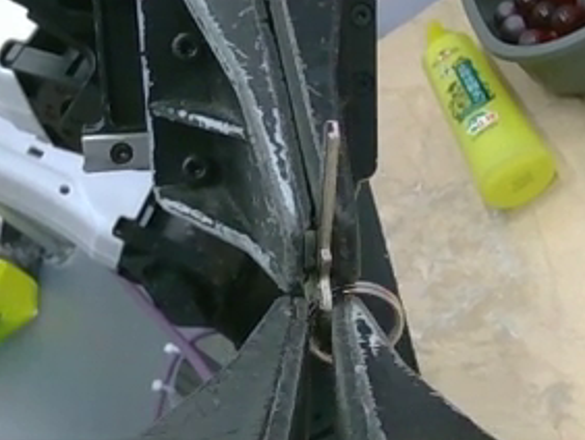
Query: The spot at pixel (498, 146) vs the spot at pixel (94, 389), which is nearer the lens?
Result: The spot at pixel (498, 146)
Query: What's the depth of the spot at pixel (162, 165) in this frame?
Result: Around 203 millimetres
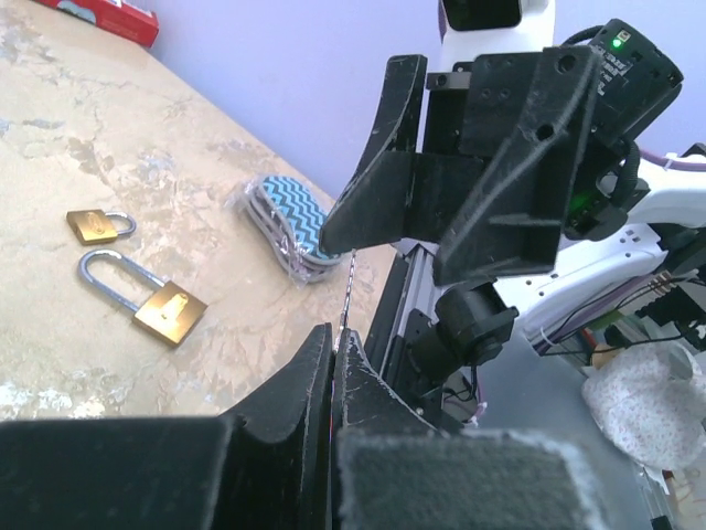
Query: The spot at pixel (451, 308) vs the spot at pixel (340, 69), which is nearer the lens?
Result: The spot at pixel (451, 308)
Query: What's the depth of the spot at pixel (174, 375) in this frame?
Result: Around 371 millimetres
